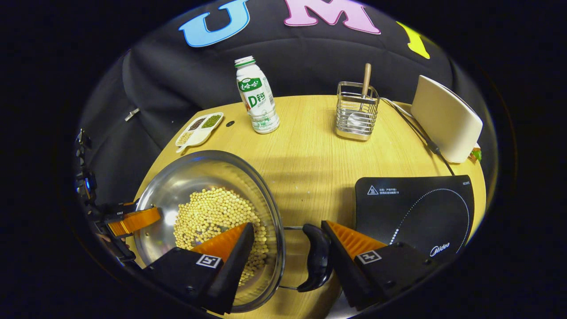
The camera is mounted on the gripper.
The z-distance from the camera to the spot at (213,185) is 21.2 cm.
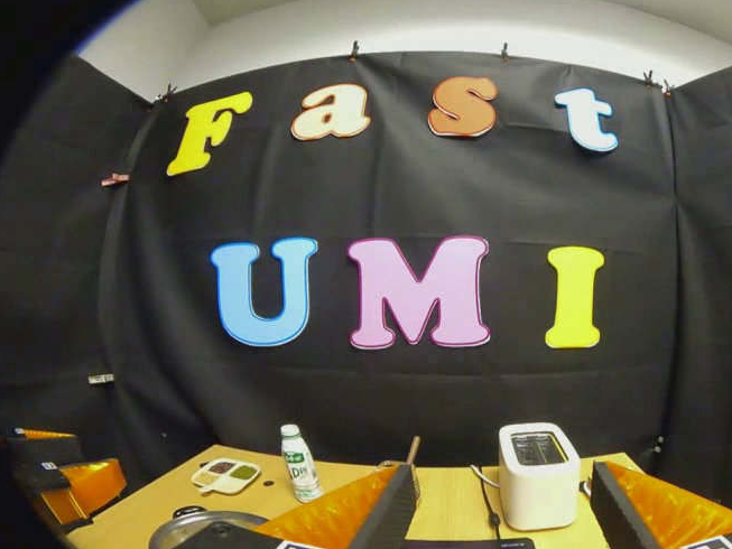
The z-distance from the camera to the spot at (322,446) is 91.4 cm.
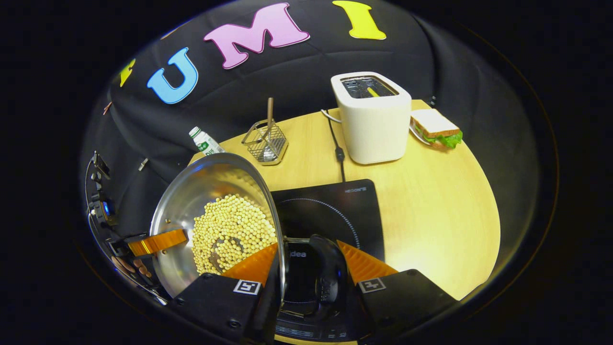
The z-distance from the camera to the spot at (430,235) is 14.0 cm.
